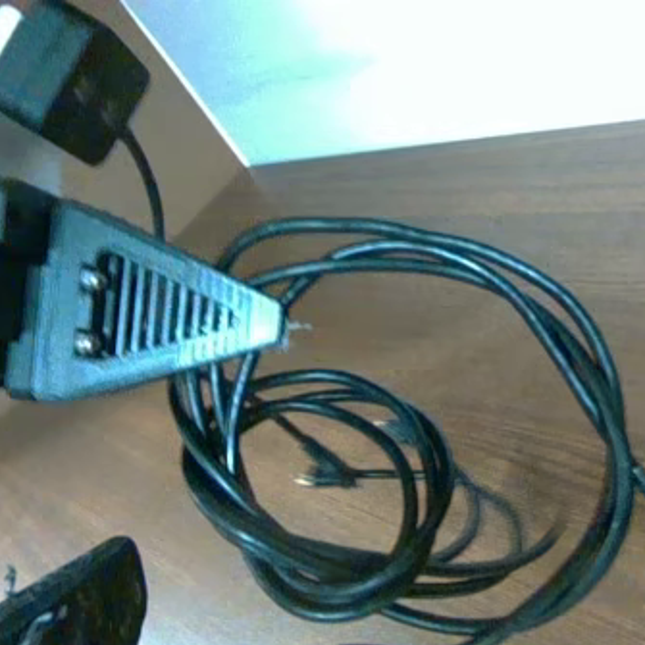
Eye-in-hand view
Q1. Tell me if the black plug at (68, 77) is further right than the fingers.
A: No
B: Yes
A1. A: No

Q2. Tell me how much farther the gripper must advance to line up with the black plug at (68, 77).
A: 14.8 cm
B: 10.4 cm
C: 7.3 cm
A2. A: 14.8 cm

Q3. need the TCP aimed at the black plug at (68, 77), camera frame up or down?
A: up
B: down
A3. A: up

